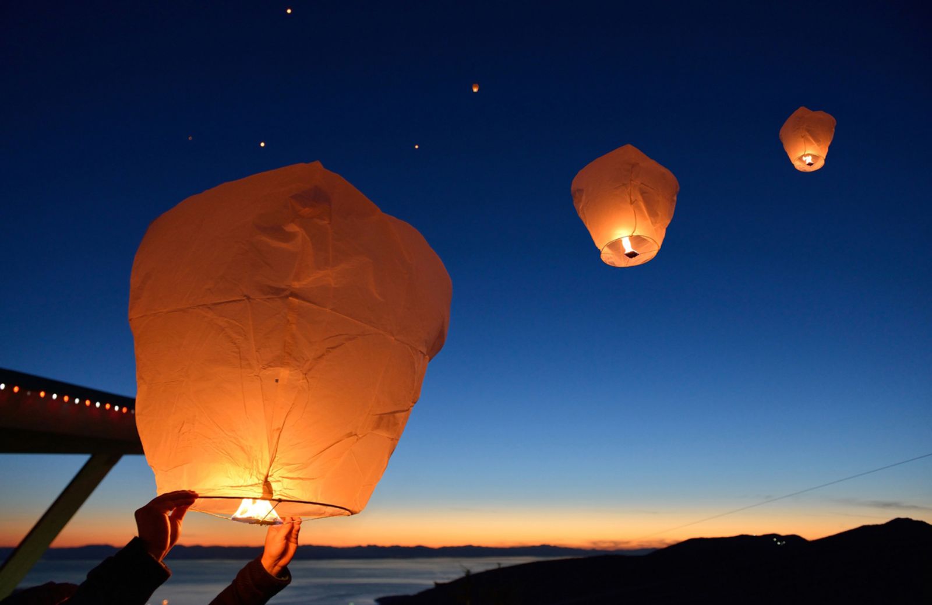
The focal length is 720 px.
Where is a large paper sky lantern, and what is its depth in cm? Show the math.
Position in the image: (281, 344)
Edges: (239, 514), (322, 168)
Size in pixels = sqrt((322 - 239)**2 + (514 - 168)**2) = 356 px
Actual size ~ 99.2 cm
Depth = focal length * actual size / size in pixels = 720 * 99.2 / 356 = 200.6 cm
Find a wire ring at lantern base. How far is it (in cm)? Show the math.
Position in the image: (277, 502)
Edges: (195, 505), (353, 514)
Size in pixels = sqrt((353 - 195)**2 + (514 - 505)**2) = 158 px
Actual size ~ 44.5 cm
Depth = focal length * actual size / size in pixels = 720 * 44.5 / 158 = 202.8 cm
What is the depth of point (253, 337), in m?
1.97
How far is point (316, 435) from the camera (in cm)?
198.0
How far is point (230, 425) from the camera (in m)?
1.97
